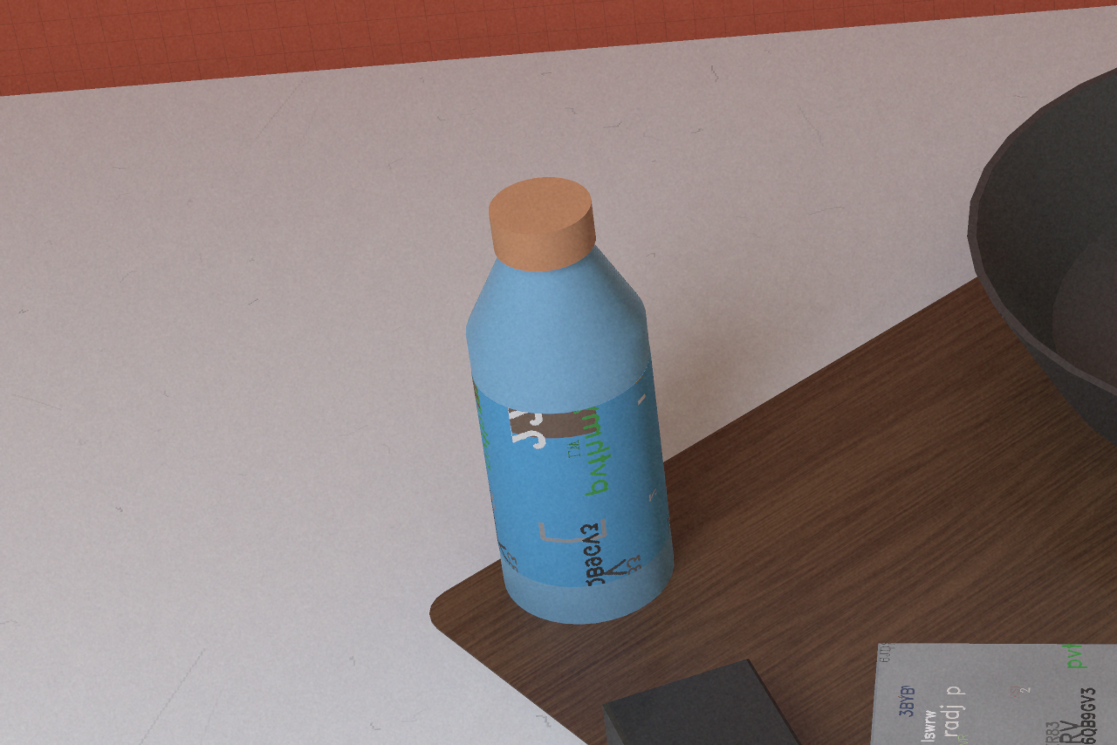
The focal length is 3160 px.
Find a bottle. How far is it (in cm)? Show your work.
Pixel: (567, 413)
Endpoints: (477, 413), (654, 387)
Span in the image = sqrt((654 - 477)^2 + (413 - 387)^2) = 179 px
Physical span: about 5.3 cm
Distance from the camera = focal length * physical span / span in the image = 3160 * 5.3 / 179 = 93.6 cm
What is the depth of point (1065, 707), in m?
0.875
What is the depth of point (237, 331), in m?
1.122
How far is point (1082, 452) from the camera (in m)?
1.012
